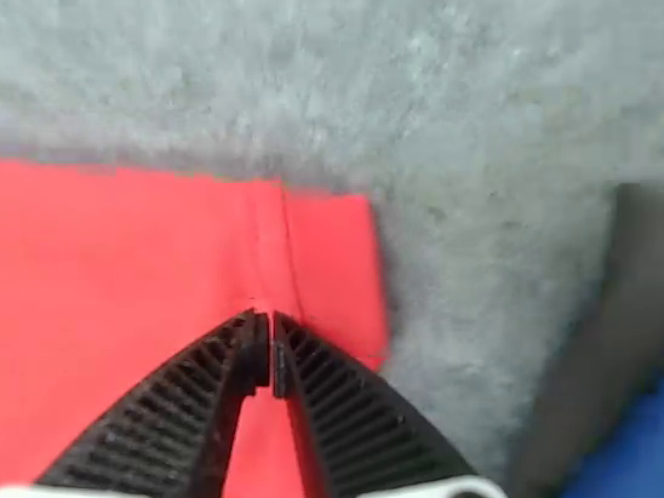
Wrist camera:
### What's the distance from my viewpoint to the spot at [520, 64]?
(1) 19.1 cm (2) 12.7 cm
2

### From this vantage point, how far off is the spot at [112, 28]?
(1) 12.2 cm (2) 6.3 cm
1

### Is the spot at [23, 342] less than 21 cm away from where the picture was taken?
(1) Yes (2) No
1

